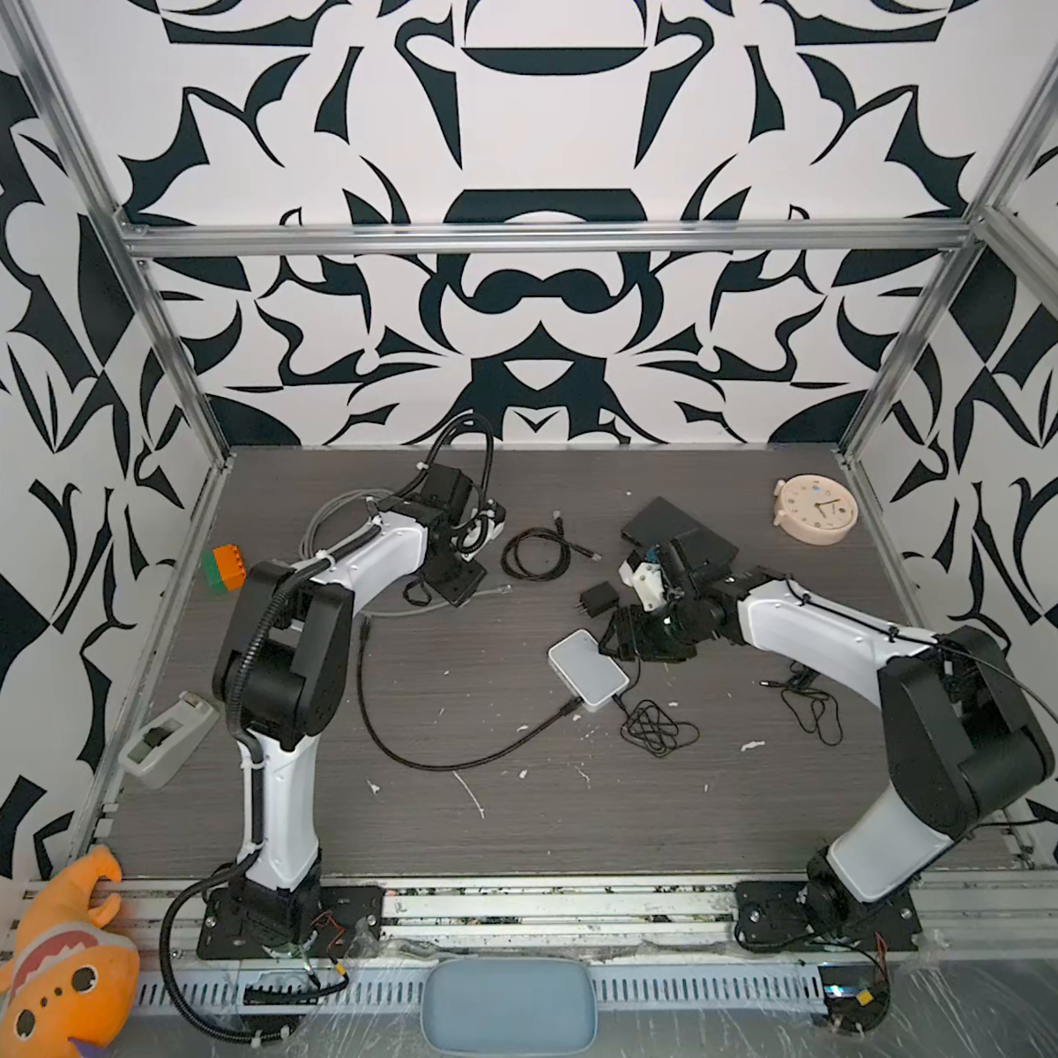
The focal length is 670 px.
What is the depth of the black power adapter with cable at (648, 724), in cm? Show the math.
Physical size ≈ 11.1 cm
Opposite edges: (611, 703), (686, 746)
Size in pixels = sqrt((686 - 611)^2 + (746 - 703)^2) = 86 px
Depth = focal length * physical size / size in pixels = 670 * 11.1 / 86 = 86.5 cm
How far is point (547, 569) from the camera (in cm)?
106.6
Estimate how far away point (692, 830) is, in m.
0.819
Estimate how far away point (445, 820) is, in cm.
83.5
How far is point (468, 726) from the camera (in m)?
0.908
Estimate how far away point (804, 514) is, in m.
1.117
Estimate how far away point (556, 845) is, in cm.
81.4
